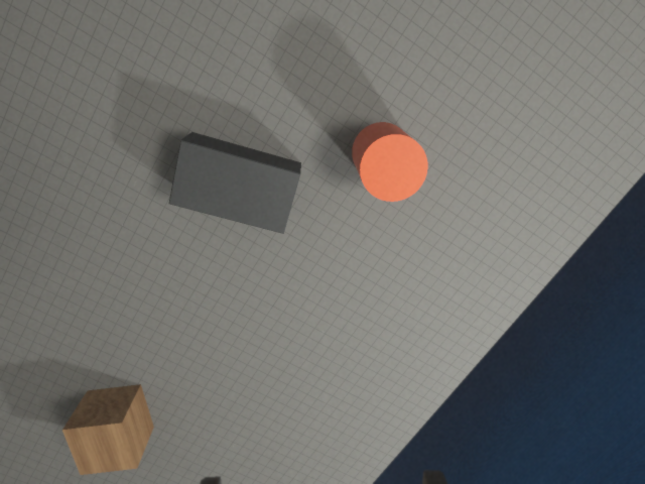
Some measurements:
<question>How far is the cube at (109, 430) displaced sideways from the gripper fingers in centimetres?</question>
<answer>19.3 to the left</answer>
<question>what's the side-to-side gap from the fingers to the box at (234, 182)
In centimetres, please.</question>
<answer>6.4 to the left</answer>
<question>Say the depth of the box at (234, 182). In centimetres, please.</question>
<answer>38.3</answer>
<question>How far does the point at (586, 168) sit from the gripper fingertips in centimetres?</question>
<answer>42.0</answer>
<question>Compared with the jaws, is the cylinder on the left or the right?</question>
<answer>right</answer>
